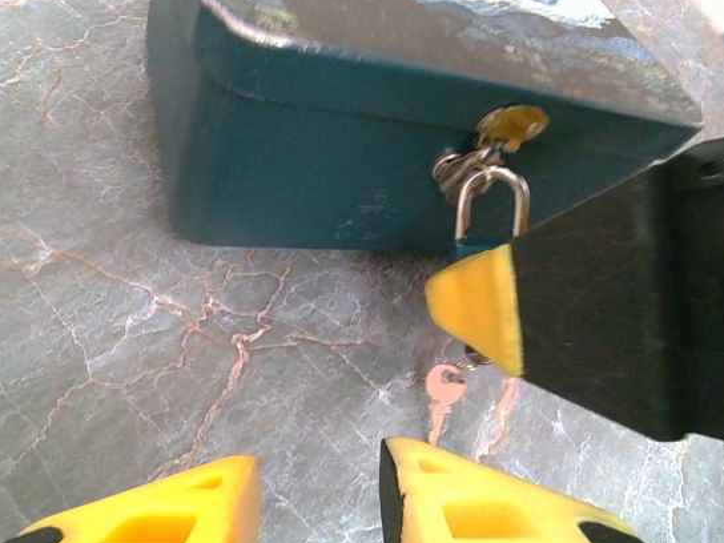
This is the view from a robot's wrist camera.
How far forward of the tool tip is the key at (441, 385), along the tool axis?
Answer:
Around 88mm forward.
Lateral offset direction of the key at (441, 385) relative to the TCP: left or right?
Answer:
Right!
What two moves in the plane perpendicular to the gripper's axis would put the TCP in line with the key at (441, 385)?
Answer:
You'd move 46mm right and 50mm down.
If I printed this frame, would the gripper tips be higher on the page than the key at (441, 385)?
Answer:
No.
